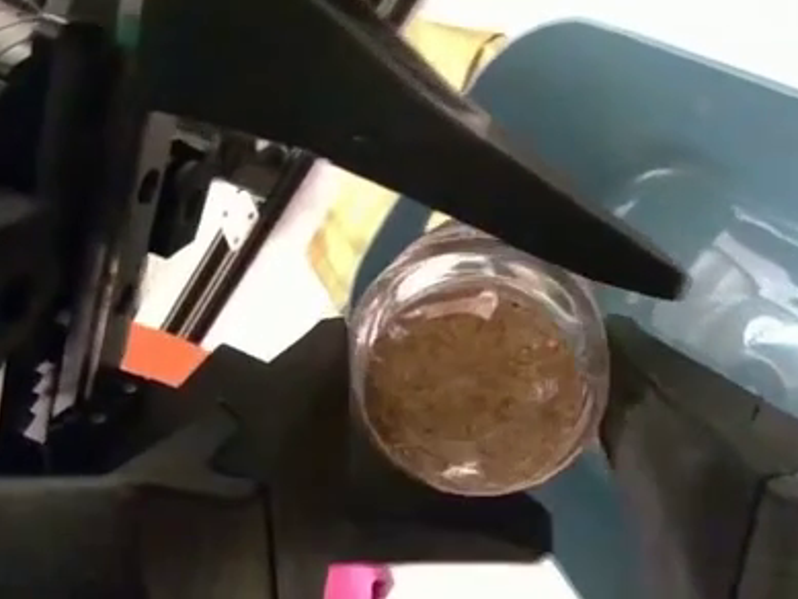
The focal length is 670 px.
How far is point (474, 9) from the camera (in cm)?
52.0
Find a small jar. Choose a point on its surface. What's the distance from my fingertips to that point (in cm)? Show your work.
Where the fingertips would meet: at (476, 354), depth ≈ 11.0 cm
Small jar: at (481, 362), depth ≈ 8.8 cm
Forward = object depth - fingertip depth = 8.8 - 11.0 = -2.2 cm
Right of the fingertips ≈ -0.1 cm
Down from the fingertips ≈ -0.3 cm
Distance = √(forward² + right² + down²) = √((-2.2)² + (-0.1)² + (-0.3)²) = 2.2 cm
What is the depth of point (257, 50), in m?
0.073
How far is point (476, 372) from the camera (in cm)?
8.8
